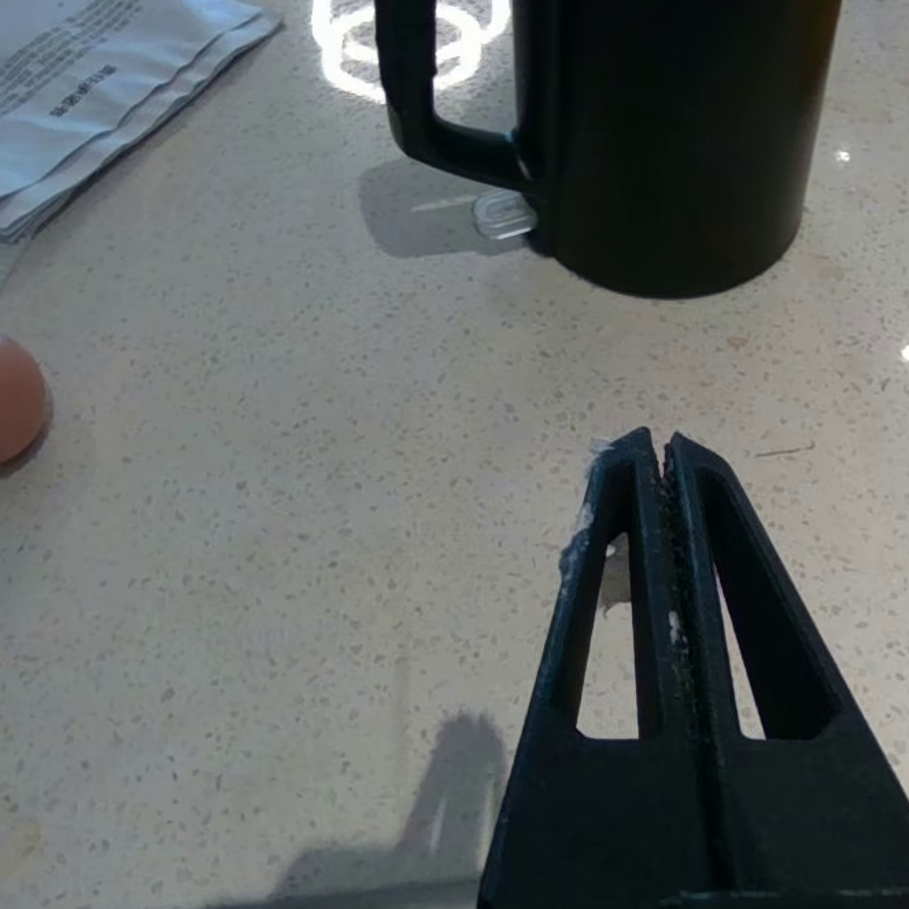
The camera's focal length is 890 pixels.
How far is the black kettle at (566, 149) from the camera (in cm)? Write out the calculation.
Actual size ≈ 16.8 cm
Opposite edges: (399, 149), (812, 149)
Size in pixels = 812 − 399 = 413 px
Distance = focal length × actual size ÷ size in pixels = 890 × 16.8 ÷ 413 = 36.2 cm
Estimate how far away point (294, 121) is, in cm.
47.1
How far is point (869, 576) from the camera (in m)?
0.333
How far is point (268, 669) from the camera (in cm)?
32.0
